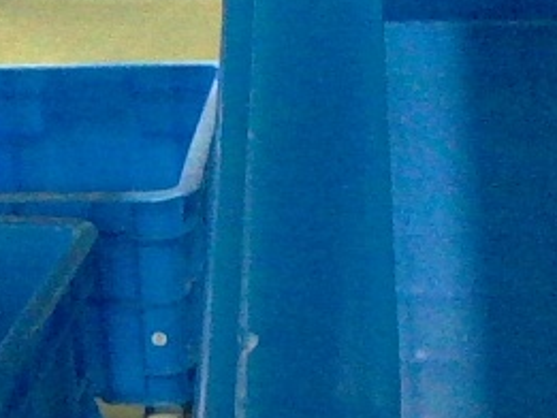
Give a pixel on an empty blue crate, and its distance along the optical axis in centimetres.
=> column 48, row 165, 92.0 centimetres
